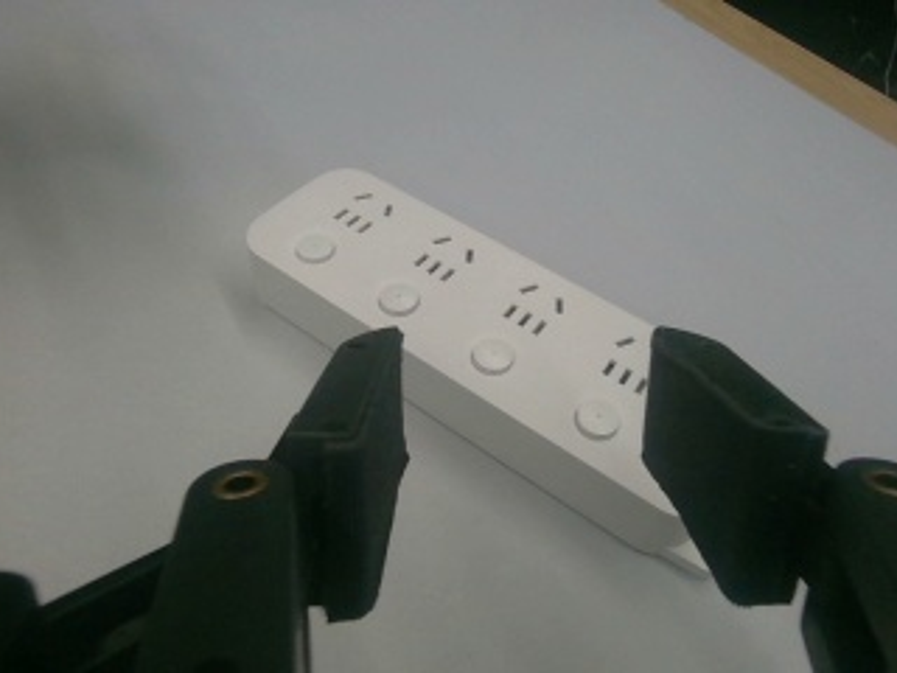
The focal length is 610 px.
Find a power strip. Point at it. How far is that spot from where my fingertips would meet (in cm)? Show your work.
Where the fingertips would meet: pixel (507, 371), depth ≈ 11.2 cm
Power strip: pixel (528, 354), depth ≈ 21.9 cm
Forward = object depth - fingertip depth = 21.9 - 11.2 = 10.7 cm
Right of the fingertips ≈ 1.6 cm
Down from the fingertips ≈ 0.0 cm
Total distance = sqrt(forward^2 + right^2 + down^2) = sqrt(10.7^2 + 1.6^2 + 0.0^2) = 10.8 cm
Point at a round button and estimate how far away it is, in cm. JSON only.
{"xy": [598, 422], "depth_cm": 20.1}
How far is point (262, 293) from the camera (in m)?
0.255
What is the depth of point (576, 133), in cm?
36.5
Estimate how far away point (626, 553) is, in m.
0.209
